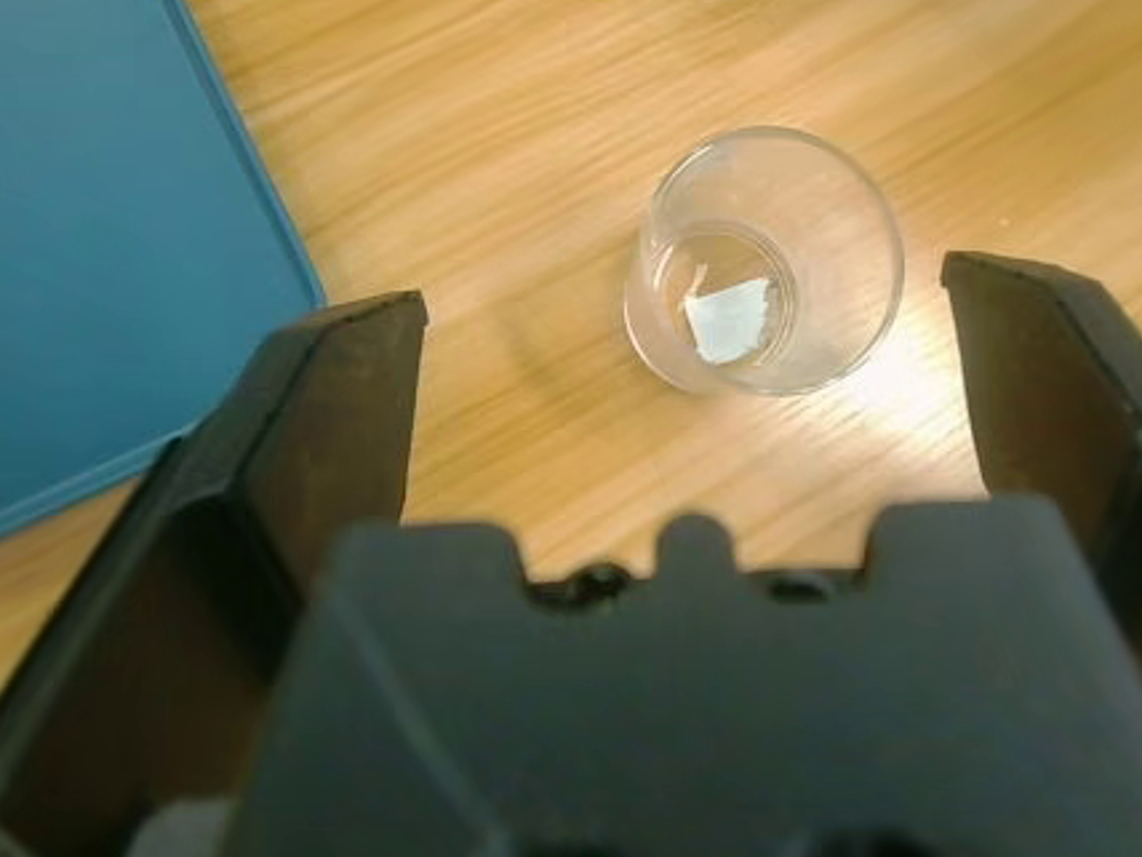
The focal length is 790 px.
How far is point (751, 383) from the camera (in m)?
0.28
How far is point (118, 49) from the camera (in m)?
0.26
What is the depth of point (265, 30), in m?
0.27
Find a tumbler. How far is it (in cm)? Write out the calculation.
Pixel: (764, 262)
Edge pixels: (634, 257), (906, 266)
Apparent size = √((906 − 634)² + (266 − 257)²) = 272 px
Real size ≈ 10.1 cm
Distance = focal length × real size ÷ apparent size = 790 × 10.1 ÷ 272 = 29.3 cm
